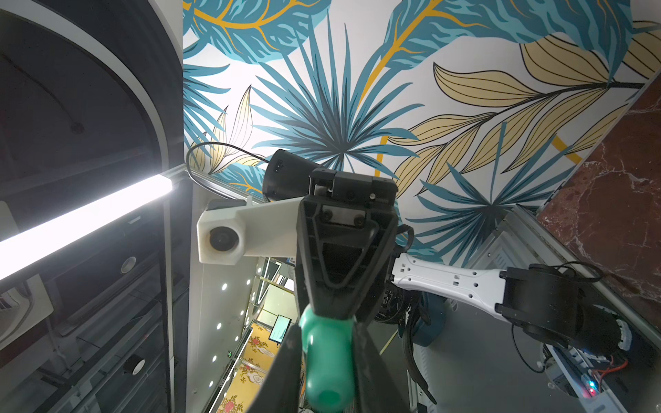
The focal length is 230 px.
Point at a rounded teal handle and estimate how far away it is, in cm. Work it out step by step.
Position in the image: (328, 364)
Opposite edges: (305, 359), (352, 358)
Size in pixels = √((352 - 305)² + (359 - 358)²) = 47 px
Actual size ≈ 1.6 cm
Depth = focal length · actual size / size in pixels = 230 · 1.6 / 47 = 7.8 cm
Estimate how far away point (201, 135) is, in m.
0.689
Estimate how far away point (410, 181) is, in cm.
62.0
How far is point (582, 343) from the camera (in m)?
0.296
